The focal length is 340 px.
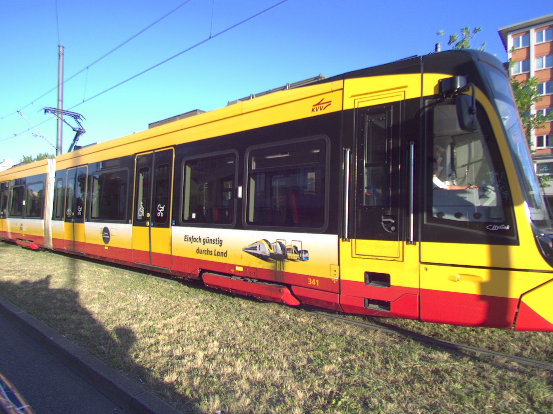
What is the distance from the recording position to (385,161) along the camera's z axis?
4044mm

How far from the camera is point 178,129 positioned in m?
6.55

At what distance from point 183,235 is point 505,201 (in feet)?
16.2

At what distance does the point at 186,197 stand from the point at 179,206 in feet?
0.68

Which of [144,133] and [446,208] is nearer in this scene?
[446,208]

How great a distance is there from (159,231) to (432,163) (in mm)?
5133

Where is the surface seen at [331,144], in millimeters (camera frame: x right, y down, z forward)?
(696, -774, 4426)

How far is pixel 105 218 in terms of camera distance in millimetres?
8311

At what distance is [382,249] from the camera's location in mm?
4000

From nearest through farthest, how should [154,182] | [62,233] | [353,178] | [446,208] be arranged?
[446,208], [353,178], [154,182], [62,233]

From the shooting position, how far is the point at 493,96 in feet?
11.4

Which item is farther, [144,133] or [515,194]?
[144,133]

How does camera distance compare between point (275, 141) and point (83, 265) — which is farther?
point (83, 265)

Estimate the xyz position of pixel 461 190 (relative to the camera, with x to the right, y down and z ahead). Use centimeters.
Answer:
(215, -19, 406)

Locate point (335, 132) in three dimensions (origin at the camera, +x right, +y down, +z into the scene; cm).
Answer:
(72, -89, 421)

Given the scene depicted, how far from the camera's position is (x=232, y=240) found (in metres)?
5.48

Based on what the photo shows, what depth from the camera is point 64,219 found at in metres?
10.3

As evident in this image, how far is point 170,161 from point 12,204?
11.6 metres

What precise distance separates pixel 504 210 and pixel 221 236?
388 centimetres

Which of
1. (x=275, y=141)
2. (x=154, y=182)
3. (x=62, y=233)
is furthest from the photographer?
(x=62, y=233)

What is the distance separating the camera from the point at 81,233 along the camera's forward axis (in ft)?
30.6

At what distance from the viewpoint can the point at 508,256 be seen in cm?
341

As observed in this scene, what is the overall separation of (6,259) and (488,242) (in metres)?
11.4
